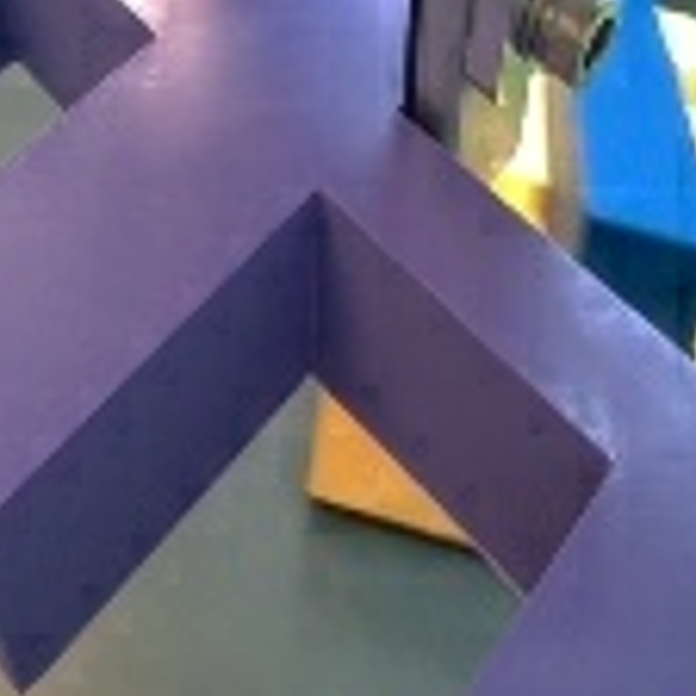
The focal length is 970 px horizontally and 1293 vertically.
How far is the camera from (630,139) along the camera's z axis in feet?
0.917

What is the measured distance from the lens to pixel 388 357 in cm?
12.2

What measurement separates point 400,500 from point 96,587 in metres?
0.166

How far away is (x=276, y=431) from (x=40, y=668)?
0.615 ft

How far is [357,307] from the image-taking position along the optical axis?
122 mm

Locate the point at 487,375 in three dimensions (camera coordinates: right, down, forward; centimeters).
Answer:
(1.6, 0.2, 11.0)

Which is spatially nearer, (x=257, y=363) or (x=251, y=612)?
(x=257, y=363)

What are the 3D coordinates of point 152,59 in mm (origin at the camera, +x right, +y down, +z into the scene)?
(-26, -29, 126)

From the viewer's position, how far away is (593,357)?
0.357 feet

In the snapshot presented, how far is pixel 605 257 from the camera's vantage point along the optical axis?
0.825 feet

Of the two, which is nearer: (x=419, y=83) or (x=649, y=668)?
(x=649, y=668)

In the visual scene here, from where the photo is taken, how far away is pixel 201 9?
13.1 cm

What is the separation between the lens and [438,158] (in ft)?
0.396

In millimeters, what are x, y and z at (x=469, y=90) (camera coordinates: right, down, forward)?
(15, -24, 121)

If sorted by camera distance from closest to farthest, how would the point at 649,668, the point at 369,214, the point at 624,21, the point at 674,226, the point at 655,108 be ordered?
1. the point at 649,668
2. the point at 369,214
3. the point at 674,226
4. the point at 655,108
5. the point at 624,21

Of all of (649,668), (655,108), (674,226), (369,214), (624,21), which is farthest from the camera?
(624,21)

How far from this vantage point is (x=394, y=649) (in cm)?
25.7

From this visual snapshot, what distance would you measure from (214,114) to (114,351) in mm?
29

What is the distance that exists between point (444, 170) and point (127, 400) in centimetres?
4.4

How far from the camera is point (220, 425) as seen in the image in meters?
0.122

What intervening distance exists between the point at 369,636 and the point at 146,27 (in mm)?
160

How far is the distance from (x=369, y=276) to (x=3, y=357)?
43 millimetres
